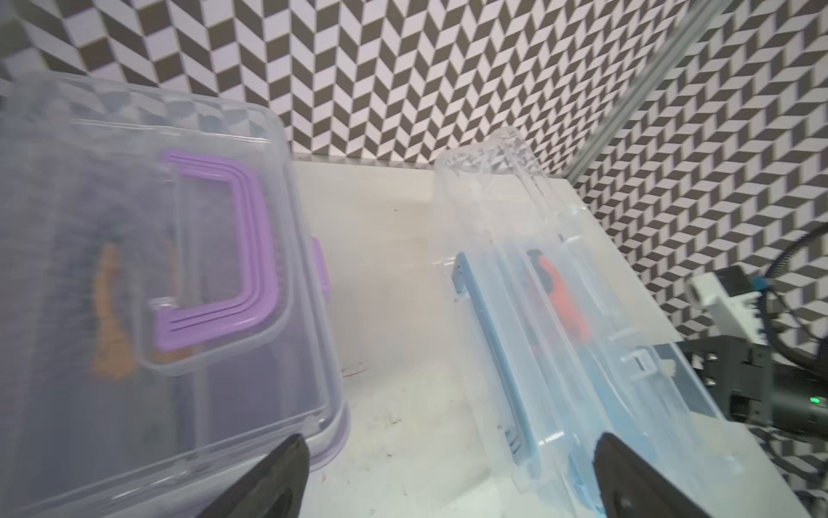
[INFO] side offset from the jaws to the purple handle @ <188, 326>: 11.7 cm left
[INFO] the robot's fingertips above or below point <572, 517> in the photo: above
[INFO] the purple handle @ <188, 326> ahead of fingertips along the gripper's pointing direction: 5.1 cm
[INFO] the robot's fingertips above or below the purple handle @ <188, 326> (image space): below
